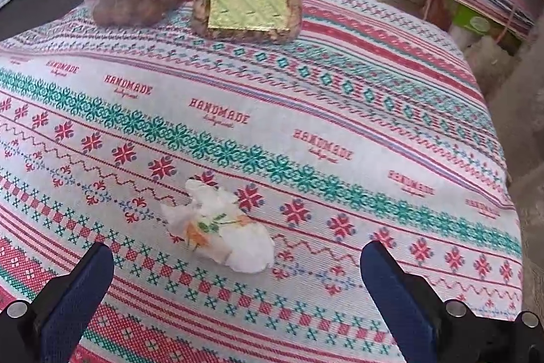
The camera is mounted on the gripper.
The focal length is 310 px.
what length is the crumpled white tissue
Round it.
2 inches.
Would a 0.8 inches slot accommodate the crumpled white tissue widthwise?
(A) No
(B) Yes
(A) No
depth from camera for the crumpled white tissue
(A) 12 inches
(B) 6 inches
(B) 6 inches
